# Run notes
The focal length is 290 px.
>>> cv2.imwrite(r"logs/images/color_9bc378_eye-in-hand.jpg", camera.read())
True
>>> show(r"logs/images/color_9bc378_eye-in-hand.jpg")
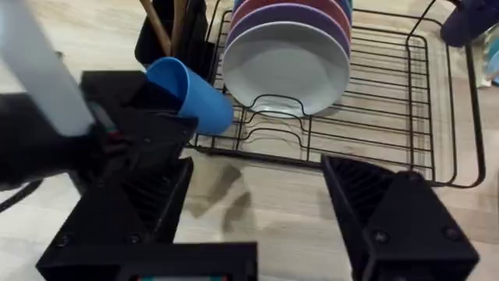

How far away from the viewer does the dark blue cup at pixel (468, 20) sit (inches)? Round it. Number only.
18
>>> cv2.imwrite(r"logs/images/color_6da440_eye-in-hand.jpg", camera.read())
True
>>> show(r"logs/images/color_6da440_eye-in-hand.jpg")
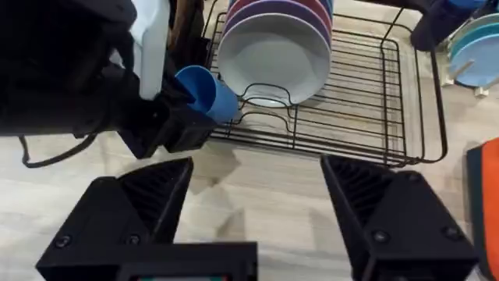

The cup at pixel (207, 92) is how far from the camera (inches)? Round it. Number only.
17
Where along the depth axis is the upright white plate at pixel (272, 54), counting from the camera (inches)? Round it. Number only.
17
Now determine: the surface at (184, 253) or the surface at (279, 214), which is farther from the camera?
surface at (279, 214)
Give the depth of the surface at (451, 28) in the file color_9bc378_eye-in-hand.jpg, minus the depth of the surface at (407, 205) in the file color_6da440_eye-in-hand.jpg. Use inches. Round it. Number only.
14
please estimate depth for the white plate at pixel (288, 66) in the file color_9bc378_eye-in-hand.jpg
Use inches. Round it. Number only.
15
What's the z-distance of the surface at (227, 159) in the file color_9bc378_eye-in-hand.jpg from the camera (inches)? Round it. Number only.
17
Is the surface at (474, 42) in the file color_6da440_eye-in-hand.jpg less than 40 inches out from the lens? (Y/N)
Y
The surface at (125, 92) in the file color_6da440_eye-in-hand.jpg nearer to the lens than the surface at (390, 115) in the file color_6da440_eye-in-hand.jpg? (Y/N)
Y
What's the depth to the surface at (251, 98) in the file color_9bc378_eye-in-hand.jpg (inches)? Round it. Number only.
18
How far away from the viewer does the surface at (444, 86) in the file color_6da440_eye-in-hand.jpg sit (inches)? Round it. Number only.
22
